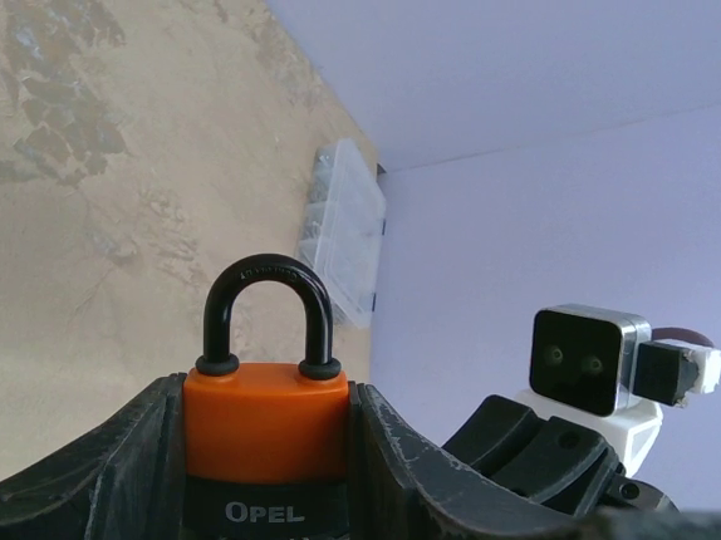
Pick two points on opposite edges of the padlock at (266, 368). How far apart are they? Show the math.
Physical size ≈ 7.1 cm
Edge pixels: (263, 538), (269, 254)
Apparent size = sqrt((269 - 263)^2 + (538 - 254)^2) = 284 px
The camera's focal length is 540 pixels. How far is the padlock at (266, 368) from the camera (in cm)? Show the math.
Distance from the camera = focal length * physical size / apparent size = 540 * 7.1 / 284 = 13.5 cm
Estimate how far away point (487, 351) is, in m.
0.749
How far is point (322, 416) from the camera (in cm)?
13.0
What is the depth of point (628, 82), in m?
0.686
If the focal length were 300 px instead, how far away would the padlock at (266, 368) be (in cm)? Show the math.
Distance from the camera = focal length * physical size / apparent size = 300 * 7.1 / 284 = 7.5 cm
